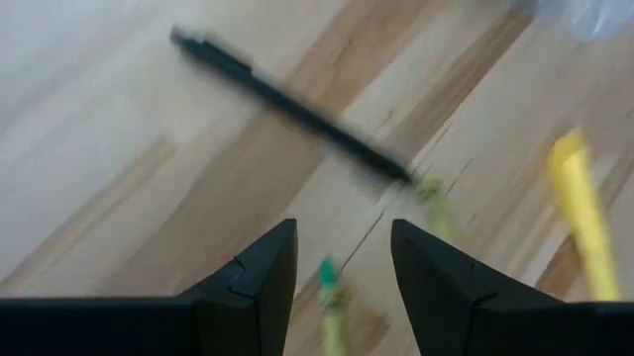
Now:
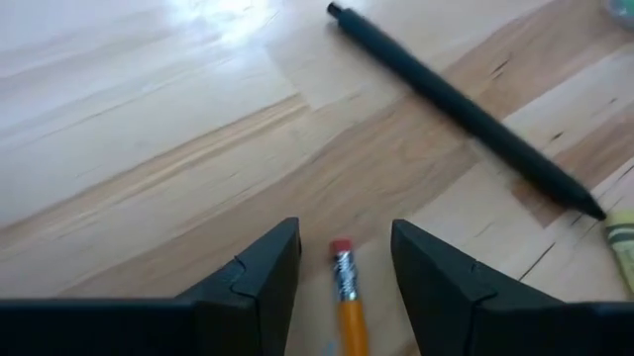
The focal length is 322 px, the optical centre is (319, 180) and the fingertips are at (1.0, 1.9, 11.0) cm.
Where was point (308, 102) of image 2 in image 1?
[176, 139]
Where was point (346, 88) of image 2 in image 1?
[208, 113]
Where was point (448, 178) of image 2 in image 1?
[301, 179]
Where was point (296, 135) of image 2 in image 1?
[174, 173]
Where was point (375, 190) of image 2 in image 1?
[248, 201]
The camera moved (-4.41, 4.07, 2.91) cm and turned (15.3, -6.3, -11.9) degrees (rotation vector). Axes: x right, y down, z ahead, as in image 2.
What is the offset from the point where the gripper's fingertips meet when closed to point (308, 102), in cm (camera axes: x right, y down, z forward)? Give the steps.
Same point in image 1: (176, 139)
Lens distortion: small
With the camera's turn undone = (176, 139) rotated by (-15.3, 6.3, 11.9) degrees = (220, 201)
Shift in y = 201 - 102 = 99 px
Pixels from centre = 201 - 180 = 21 px
Depth = (focal length * move down - pixels from centre * move ahead) / shift = (322 * 4.07 - 21 * 2.91) / 99 = (1310.54 - 61.11) / 99 = 1249.43 / 99 = 12.6 cm
Right of the camera = (x - centre x) * depth / focal length = (308 - 319) * 12.6 / 322 = -0.4 cm
Down from the camera = (y - centre y) * depth / focal length = (102 - 180) * 12.6 / 322 = -3.1 cm
From the fingertips = (right, down, depth) - fingertips = (-0.4, -3.1, 12.6) - (1.0, 1.9, 11.0) = (-1.4, -5.0, 1.6) cm
Between the fingers? no
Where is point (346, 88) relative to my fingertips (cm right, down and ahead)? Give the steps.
Same point in image 1: (208, 113)
Lens distortion: small
With the camera's turn undone = (208, 113) rotated by (-15.3, 6.3, 11.9) degrees = (255, 183)
Shift in y = 183 - 88 = 95 px
Pixels from centre = 183 - 180 = 3 px
Depth = (focal length * move down - pixels from centre * move ahead) / shift = (322 * 4.07 - 3 * 2.91) / 95 = (1310.54 - 8.73) / 95 = 1301.81 / 95 = 13.7 cm
Right of the camera = (x - centre x) * depth / focal length = (346 - 319) * 13.7 / 322 = 1.1 cm
Down from the camera = (y - centre y) * depth / focal length = (88 - 180) * 13.7 / 322 = -3.9 cm
From the fingertips = (right, down, depth) - fingertips = (1.1, -3.9, 13.7) - (1.0, 1.9, 11.0) = (0.1, -5.8, 2.7) cm
Between the fingers? no
